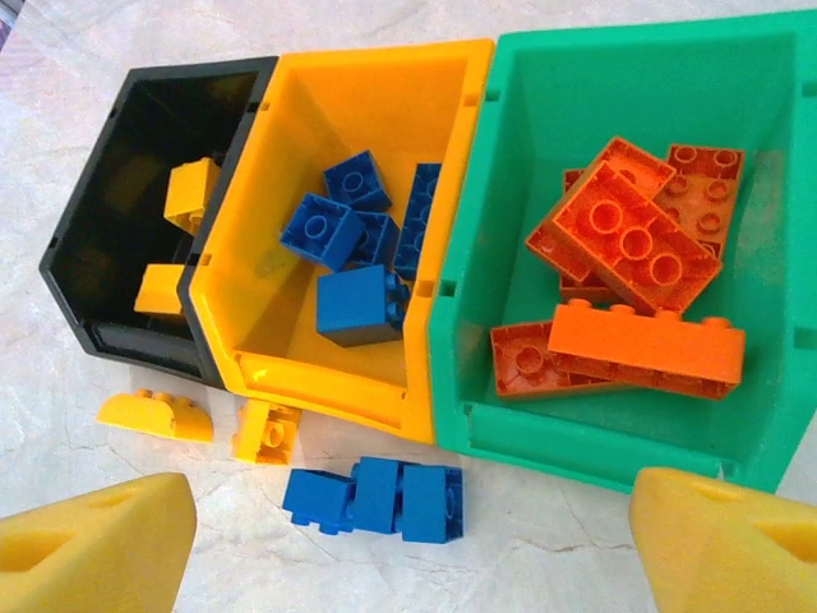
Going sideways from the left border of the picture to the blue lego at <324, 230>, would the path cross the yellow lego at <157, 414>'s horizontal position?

yes

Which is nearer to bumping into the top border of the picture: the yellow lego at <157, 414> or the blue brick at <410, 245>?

the blue brick

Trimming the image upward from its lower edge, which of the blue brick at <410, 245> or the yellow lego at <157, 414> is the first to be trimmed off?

the yellow lego

